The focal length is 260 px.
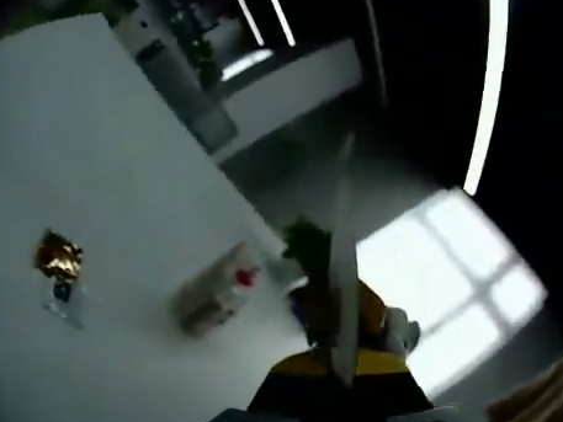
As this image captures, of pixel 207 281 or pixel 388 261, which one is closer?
pixel 207 281

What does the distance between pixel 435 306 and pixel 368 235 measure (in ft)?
3.272

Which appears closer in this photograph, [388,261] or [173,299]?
[173,299]

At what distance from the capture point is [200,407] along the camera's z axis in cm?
28.1

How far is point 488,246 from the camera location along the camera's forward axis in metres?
2.004

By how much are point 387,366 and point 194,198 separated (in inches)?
30.83

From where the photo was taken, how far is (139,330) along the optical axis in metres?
0.294

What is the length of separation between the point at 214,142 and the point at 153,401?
2.029 metres

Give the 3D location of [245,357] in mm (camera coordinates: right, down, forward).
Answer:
(-87, 304, 490)

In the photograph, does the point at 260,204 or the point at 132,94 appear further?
the point at 260,204

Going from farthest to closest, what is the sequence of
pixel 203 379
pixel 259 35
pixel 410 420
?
pixel 259 35, pixel 203 379, pixel 410 420

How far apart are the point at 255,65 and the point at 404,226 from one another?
2480mm

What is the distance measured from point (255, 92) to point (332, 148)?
4.149 ft

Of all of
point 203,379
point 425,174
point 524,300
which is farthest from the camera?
point 425,174

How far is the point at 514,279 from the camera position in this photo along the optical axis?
1720 mm

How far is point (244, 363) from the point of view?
47.0cm

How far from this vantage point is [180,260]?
51.7 cm

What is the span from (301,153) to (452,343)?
286.8 centimetres

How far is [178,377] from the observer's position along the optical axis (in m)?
0.294

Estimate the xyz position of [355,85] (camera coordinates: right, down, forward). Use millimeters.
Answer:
(835, -1567, 2870)

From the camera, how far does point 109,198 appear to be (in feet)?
1.281

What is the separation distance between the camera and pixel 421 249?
90.36 inches

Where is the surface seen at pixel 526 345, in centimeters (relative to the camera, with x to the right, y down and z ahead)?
(219.9, 120.9, 135.1)
